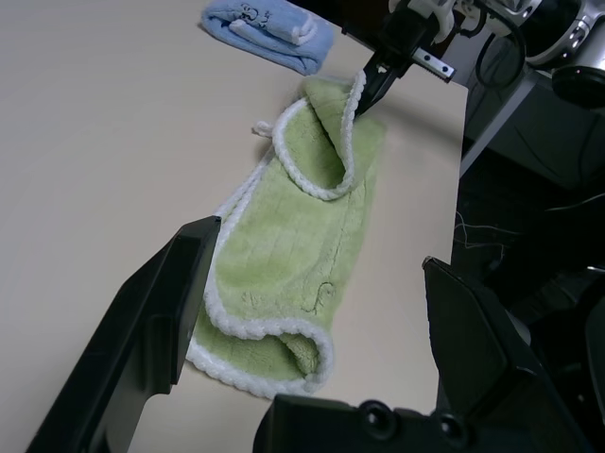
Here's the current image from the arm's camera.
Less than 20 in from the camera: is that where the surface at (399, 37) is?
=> yep
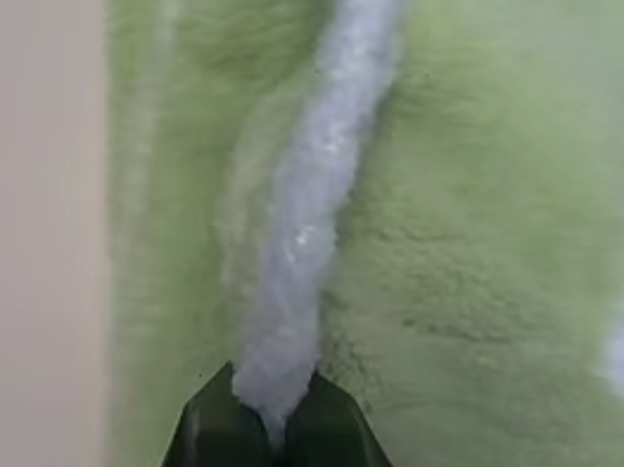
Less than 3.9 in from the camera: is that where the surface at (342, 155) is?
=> nope
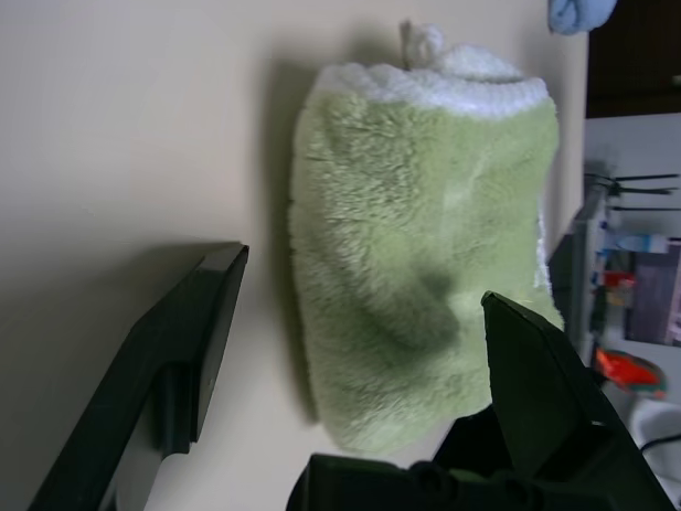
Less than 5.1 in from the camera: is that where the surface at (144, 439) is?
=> yep
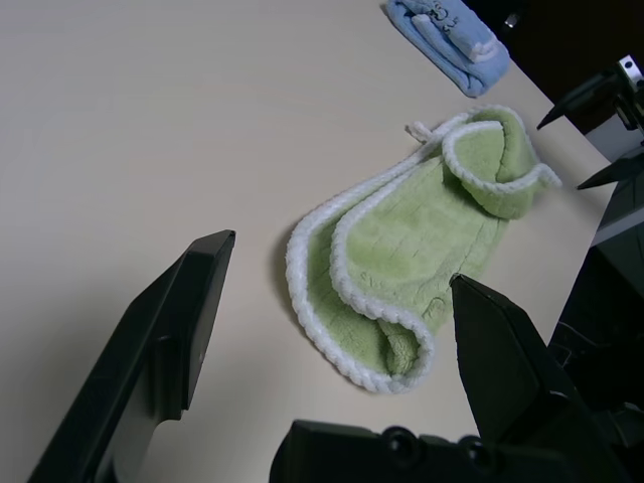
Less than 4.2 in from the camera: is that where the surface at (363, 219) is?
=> nope
